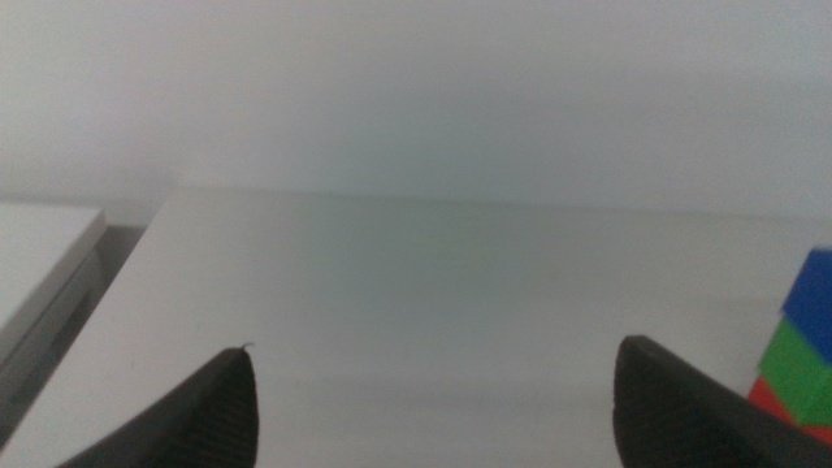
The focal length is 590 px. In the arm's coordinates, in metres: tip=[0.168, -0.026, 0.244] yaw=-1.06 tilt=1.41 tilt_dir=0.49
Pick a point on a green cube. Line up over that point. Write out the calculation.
Green cube: pixel (796, 371)
Spot straight below the gripper: below the picture
Offset right in the picture ≈ 0.233 m
Offset up in the picture ≈ 0.163 m
Picture right, in the arm's axes = (cos(yaw), sin(yaw)) = (cos(-1.06), sin(-1.06)) = (0.489, -0.872)
Picture up, in the arm's axes = (-sin(yaw), cos(yaw)) = (0.872, 0.489)
Move = offset right × picture right + offset up × picture up = 0.233 × (0.489, -0.872) + 0.163 × (0.872, 0.489) = (0.256, -0.123) m
Target = tip + move = (0.168, -0.026) + (0.256, -0.123) = (0.424, -0.149) m
Length of the move = √(0.256² + (-0.123)²) = 0.284 m
Lined up to begin with (within 0.02 m)? 0.284 ≥ 0.02, so no
